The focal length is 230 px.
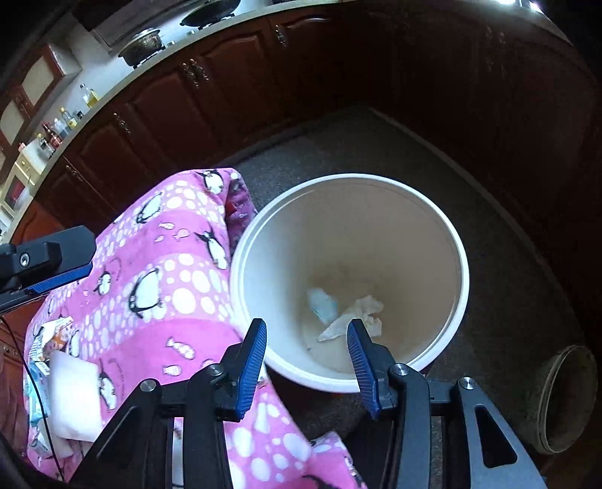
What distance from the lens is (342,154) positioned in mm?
1028

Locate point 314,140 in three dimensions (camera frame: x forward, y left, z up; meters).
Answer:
(1.138, -0.063, 0.696)

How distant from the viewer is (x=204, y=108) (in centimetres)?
86.1

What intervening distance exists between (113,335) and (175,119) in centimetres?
111.3

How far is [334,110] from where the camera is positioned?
112.9 centimetres

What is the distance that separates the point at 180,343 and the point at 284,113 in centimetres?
126.4

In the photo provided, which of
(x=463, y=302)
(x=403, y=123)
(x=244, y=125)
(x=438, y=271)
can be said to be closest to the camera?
(x=463, y=302)

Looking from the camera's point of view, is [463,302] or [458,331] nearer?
[463,302]

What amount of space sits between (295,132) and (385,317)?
1.17 m

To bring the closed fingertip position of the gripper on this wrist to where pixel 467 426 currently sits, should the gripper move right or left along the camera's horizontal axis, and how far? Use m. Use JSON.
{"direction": "right", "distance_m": 0.049}

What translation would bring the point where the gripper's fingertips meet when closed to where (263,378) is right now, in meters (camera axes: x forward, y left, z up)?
(0.047, 0.034, -0.056)

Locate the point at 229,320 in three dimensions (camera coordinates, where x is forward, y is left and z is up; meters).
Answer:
(0.202, 0.067, -0.048)

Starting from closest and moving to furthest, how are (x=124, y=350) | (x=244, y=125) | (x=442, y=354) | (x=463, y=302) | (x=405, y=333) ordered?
(x=124, y=350)
(x=463, y=302)
(x=405, y=333)
(x=442, y=354)
(x=244, y=125)

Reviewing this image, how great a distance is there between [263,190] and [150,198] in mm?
813

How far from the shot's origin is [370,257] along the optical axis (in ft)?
1.37

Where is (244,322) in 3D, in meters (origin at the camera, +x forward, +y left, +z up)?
(0.226, 0.059, -0.055)

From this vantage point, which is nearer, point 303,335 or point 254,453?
point 254,453

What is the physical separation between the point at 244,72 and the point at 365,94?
692mm

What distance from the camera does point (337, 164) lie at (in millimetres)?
1003

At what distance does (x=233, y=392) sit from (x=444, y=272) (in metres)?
0.27

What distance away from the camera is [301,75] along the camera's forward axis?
889 mm

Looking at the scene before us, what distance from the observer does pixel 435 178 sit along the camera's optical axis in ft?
2.68

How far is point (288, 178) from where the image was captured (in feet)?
3.40

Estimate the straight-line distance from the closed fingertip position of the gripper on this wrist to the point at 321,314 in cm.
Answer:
32.5

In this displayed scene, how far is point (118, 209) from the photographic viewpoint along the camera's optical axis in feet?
3.39

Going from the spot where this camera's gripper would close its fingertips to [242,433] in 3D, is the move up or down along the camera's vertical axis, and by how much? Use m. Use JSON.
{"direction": "down", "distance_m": 0.075}
